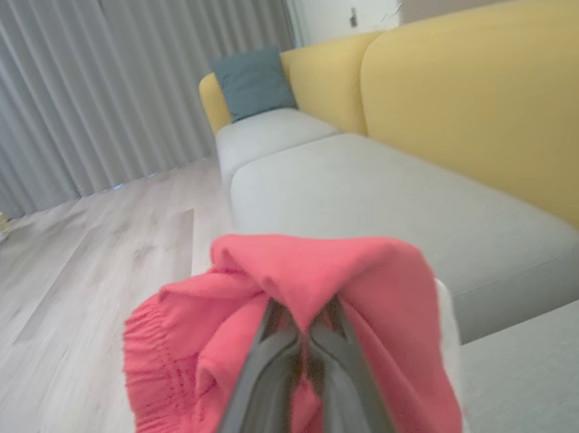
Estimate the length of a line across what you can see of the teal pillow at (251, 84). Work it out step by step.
Physical size ~ 43.8 cm
Edge pixels: (222, 94), (284, 75)
Size in the image = sqrt((284 - 222)**2 + (94 - 75)**2) = 65 px
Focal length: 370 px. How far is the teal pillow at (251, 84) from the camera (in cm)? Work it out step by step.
Distance = focal length * physical size / size in the image = 370 * 43.8 / 65 = 249.3 cm
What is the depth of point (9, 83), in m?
2.922
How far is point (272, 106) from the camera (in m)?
2.493
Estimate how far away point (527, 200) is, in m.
0.755
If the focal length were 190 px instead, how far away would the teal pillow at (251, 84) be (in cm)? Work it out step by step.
Distance = focal length * physical size / size in the image = 190 * 43.8 / 65 = 128.0 cm
